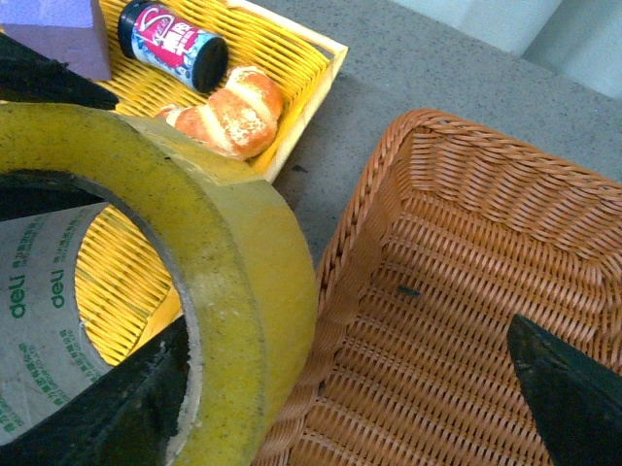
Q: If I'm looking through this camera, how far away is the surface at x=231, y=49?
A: 32.5 cm
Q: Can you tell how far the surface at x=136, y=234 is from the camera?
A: 29.7 cm
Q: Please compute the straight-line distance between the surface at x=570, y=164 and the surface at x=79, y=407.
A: 30.0 cm
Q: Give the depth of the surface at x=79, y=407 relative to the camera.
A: 6.8 cm
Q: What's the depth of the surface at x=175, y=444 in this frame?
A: 8.3 cm
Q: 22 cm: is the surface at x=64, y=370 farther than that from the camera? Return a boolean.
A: False
